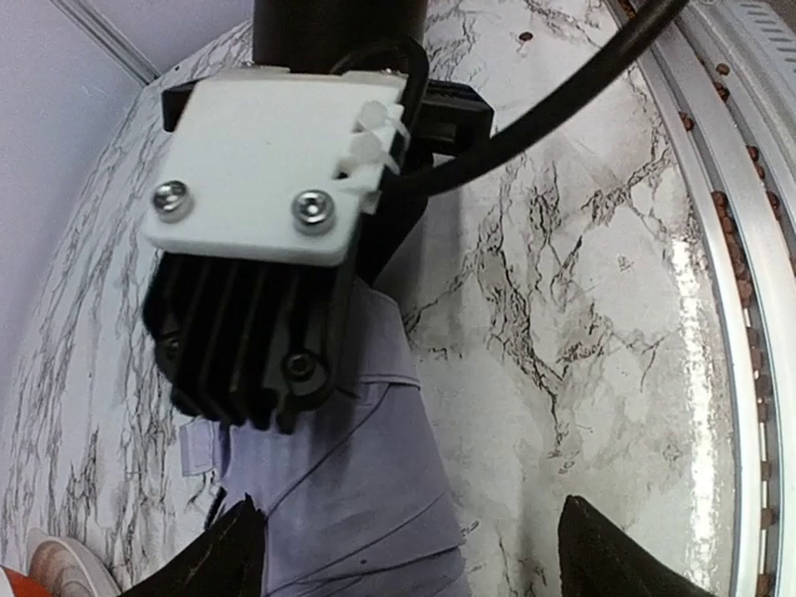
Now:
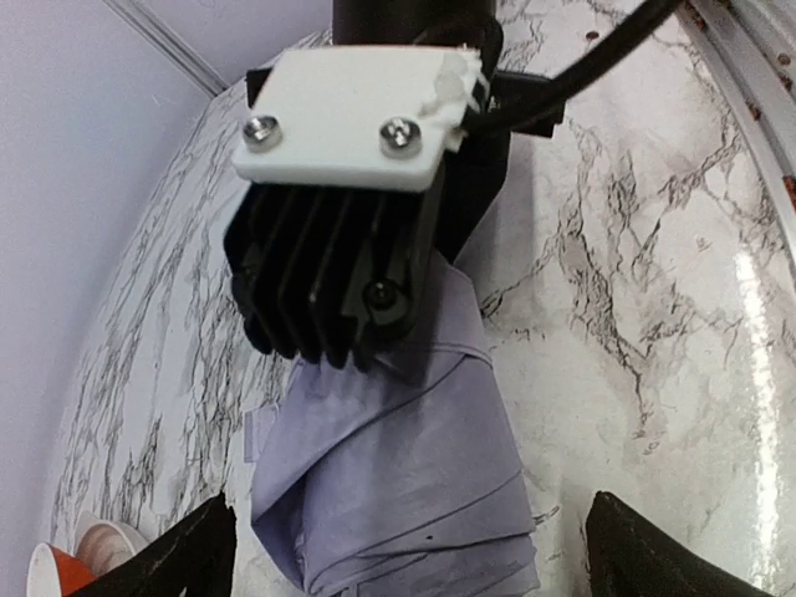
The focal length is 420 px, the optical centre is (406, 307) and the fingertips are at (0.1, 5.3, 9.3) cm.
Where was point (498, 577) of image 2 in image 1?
[430, 592]
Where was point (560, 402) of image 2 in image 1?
[477, 422]
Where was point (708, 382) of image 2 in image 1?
[624, 403]
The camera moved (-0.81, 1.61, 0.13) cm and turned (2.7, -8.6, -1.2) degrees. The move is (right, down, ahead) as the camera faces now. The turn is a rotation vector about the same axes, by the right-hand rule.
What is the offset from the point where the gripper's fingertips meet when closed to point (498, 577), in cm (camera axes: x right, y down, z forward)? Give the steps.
Same point in image 1: (430, 592)
Lens distortion: too large to triangulate
Depth by eye: about 9.4 cm
Right of the camera: about 2.4 cm
Down from the camera: about 7.1 cm
From the fingertips = (right, down, depth) - fingertips = (2.4, 7.1, 9.4) - (0.1, 5.3, 9.3) = (2.3, 1.8, 0.1) cm
Would the fingertips close on that exact spot? maybe
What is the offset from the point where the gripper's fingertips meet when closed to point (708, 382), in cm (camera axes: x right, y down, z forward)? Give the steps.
Same point in image 1: (624, 403)
Lens distortion: large, but it mostly cancels out here
Without the rotation = (624, 403) rotated by (-2.7, 8.6, 1.2) degrees = (713, 440)
Disparity in y = 440 - 382 = 58 px
Pixels from centre = 440 - 307 = 133 px
Depth = (focal length * move down - pixels from centre * move ahead) / disparity = (420 * 1.61 - 133 * 0.13) / 58 = (676.2 - 17.29) / 58 = 658.91 / 58 = 11.4 cm
Right of the camera: about 10.1 cm
Down from the camera: about 2.5 cm
From the fingertips = (right, down, depth) - fingertips = (10.1, 2.5, 11.4) - (0.1, 5.3, 9.3) = (10.0, -2.8, 2.1) cm
Would the fingertips close on that exact spot? no
